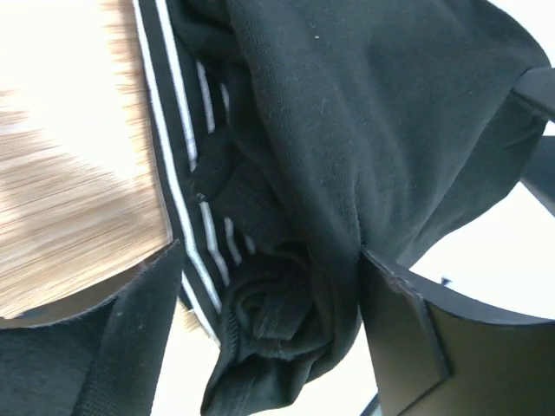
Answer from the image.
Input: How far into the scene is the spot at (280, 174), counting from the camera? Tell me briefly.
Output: From the lens, the spot at (280, 174) is about 12 cm away.
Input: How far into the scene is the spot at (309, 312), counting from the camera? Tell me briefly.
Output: From the lens, the spot at (309, 312) is about 15 cm away.
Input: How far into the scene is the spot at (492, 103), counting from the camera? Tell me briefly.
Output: From the lens, the spot at (492, 103) is about 17 cm away.
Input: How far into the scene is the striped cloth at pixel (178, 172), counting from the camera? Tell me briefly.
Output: From the lens, the striped cloth at pixel (178, 172) is about 14 cm away.
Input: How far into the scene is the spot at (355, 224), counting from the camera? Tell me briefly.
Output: From the lens, the spot at (355, 224) is about 13 cm away.
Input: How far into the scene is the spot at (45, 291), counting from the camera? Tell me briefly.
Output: From the lens, the spot at (45, 291) is about 13 cm away.
